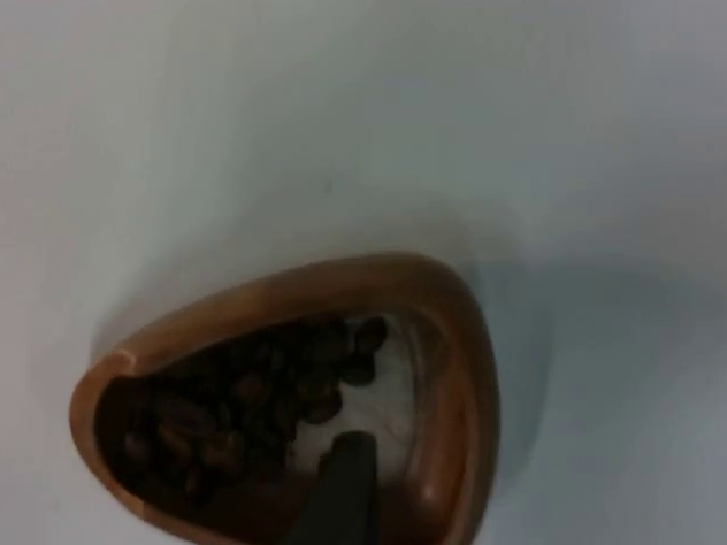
The spot at pixel (410,251) has a depth from the camera of 17.3 centimetres.
Along the camera's viewing axis, the spot at pixel (43,147) is 16.9 centimetres out.
Along the camera's viewing axis, the spot at pixel (482,23) is 16.6 centimetres out.
The camera depth at the spot at pixel (457,378) is 15.6 centimetres.
The range from the camera to the spot at pixel (224,411) is 16.7 centimetres.
Relative to the camera, the spot at pixel (293,337) sits at a depth of 16.9 centimetres.
Measured from the camera, the spot at pixel (436,73) is 16.8 centimetres away.
